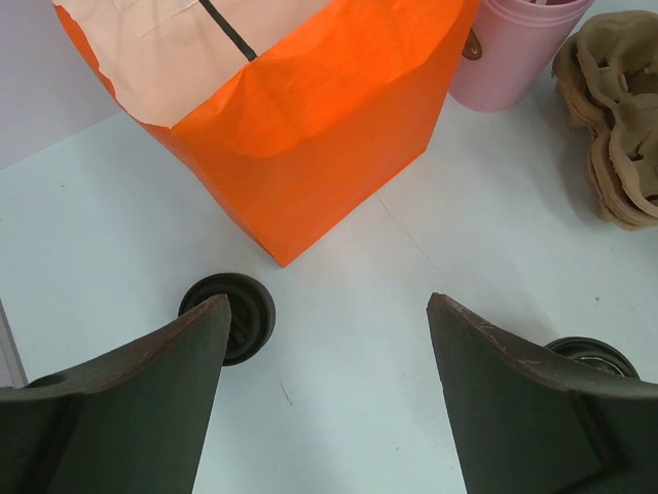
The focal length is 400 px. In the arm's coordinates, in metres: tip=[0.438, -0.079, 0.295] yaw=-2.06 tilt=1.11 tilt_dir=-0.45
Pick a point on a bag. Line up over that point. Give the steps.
Bag: at (309, 124)
Going straight down, the gripper lands at: (349, 326)
Error right in the picture: about -0.014 m
Error up in the picture: about 0.103 m
Picture right, in the arm's axes = (cos(yaw), sin(yaw)) = (cos(-2.06), sin(-2.06)) = (-0.470, -0.883)
Picture up, in the arm's axes = (-sin(yaw), cos(yaw)) = (0.883, -0.470)
Move = error right * picture right + error up * picture up = -0.014 * (-0.470, -0.883) + 0.103 * (0.883, -0.470) = (0.098, -0.036) m
Target = tip + move = (0.438, -0.079) + (0.098, -0.036) = (0.536, -0.115) m
Distance to move = sqrt(0.098^2 + (-0.036)^2) = 0.104 m
Lined up to begin with (within 0.02 m)? 0.104 >= 0.02, so no
